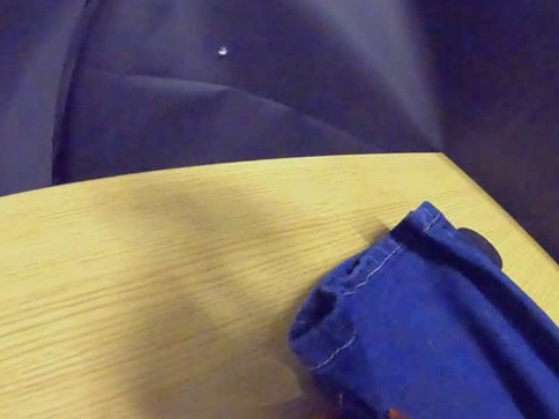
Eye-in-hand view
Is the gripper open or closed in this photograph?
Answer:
The state of the gripper cannot be determined, as its fingers are not clearly visible.
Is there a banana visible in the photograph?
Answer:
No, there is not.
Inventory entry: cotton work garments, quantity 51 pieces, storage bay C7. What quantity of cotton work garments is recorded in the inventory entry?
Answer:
The recorded quantity is 51 pieces.
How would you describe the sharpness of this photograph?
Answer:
The photograph is somewhat soft and grainy, with limited fine detail.
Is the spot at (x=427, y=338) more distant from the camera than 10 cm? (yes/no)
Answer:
Yes.
